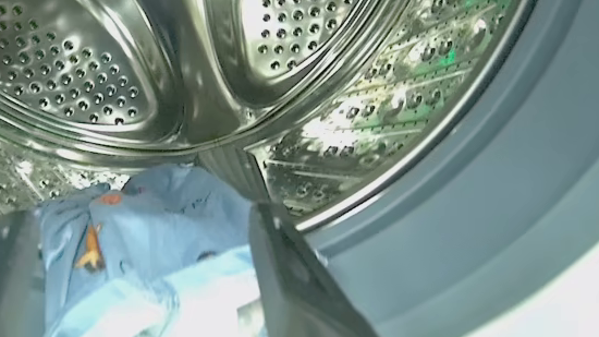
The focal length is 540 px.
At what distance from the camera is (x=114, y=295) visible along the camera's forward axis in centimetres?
16.8

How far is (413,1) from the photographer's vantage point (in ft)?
1.47

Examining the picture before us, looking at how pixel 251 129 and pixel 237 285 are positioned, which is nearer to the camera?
pixel 237 285

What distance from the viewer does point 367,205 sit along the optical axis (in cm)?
23.9

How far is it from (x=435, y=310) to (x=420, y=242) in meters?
0.02

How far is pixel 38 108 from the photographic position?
1.452 feet

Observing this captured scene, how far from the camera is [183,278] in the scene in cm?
18.2

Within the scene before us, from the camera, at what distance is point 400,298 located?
0.650 feet

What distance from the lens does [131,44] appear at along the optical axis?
441mm

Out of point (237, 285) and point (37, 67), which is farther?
point (37, 67)

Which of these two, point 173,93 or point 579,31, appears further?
point 173,93

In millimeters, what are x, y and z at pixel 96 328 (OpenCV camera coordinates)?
(-63, 51, 163)

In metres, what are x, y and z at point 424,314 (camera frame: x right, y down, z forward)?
(0.039, 0.047, 0.195)

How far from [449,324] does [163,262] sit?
3.88 inches

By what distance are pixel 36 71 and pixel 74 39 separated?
0.149 ft

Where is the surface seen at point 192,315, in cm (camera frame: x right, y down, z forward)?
(-3.5, 4.9, 17.9)

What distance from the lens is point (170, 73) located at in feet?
1.51

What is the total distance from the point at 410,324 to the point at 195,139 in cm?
34.2

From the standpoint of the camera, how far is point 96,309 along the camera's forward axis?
164mm

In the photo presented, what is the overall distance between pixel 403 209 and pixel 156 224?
0.10 metres

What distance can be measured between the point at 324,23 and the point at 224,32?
8.8 cm
